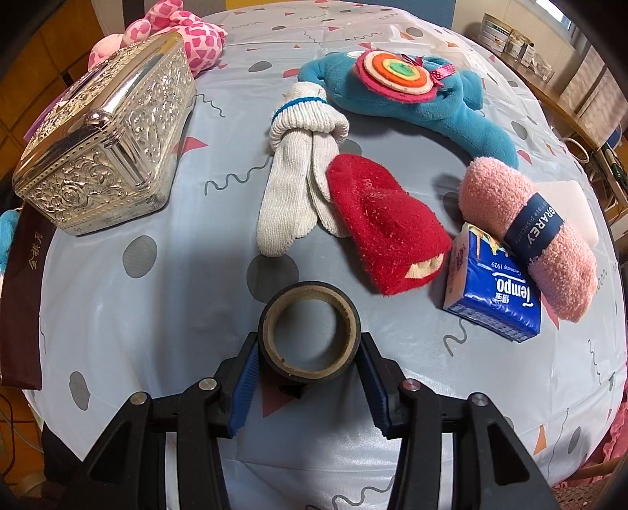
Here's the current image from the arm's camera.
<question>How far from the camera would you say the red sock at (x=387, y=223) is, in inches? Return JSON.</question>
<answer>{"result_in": 4.4}</answer>
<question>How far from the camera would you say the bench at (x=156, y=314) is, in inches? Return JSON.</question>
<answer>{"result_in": 5.0}</answer>
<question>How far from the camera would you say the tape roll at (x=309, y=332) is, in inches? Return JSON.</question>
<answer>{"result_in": 4.9}</answer>
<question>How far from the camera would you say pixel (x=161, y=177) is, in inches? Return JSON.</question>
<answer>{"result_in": 5.3}</answer>
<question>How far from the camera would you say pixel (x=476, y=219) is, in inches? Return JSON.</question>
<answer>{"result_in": 5.1}</answer>
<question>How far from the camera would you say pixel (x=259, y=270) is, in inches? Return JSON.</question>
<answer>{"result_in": 5.4}</answer>
